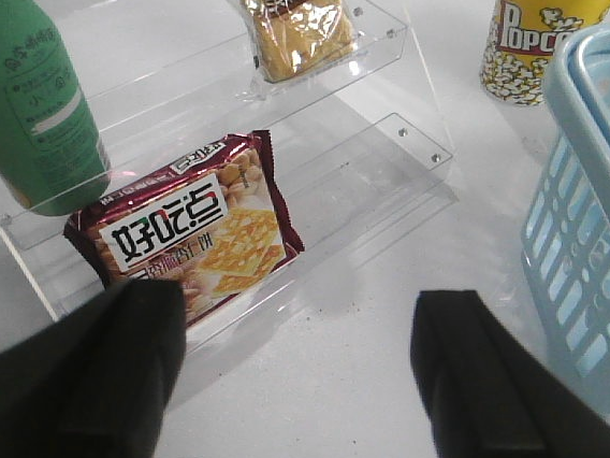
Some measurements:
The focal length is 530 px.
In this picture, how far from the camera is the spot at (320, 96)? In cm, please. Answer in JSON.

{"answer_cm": 42.8}

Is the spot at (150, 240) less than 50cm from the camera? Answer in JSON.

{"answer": true}

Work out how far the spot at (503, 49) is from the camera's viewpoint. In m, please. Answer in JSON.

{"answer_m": 0.532}

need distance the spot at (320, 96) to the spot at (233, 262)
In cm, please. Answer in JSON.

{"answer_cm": 15.4}

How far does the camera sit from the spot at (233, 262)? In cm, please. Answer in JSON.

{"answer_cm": 38.8}

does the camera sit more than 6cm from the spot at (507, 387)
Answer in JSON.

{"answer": true}

